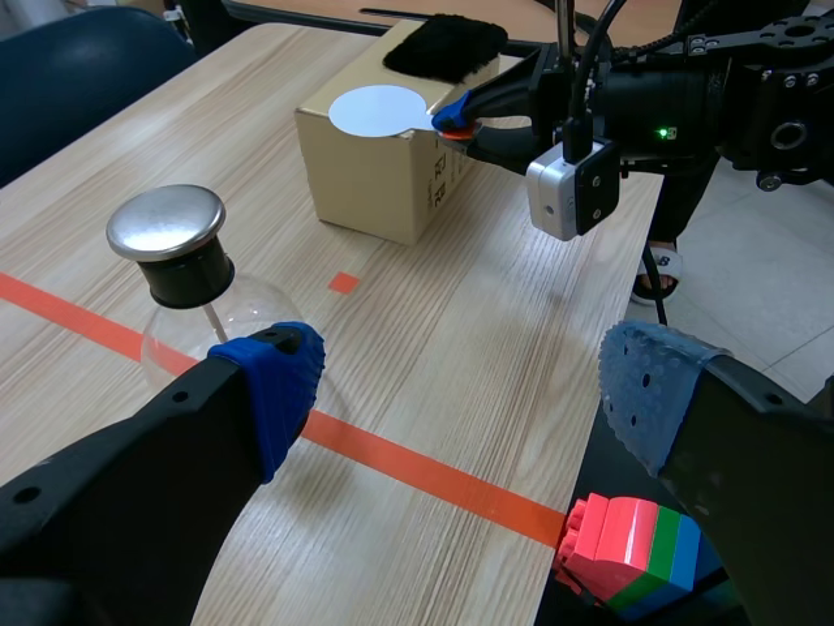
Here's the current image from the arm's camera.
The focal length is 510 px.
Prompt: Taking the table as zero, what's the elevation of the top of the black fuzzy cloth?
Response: 0.115 meters

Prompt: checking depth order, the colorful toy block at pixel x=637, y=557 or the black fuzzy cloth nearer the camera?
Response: The colorful toy block

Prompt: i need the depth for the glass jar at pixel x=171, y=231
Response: 0.215 meters

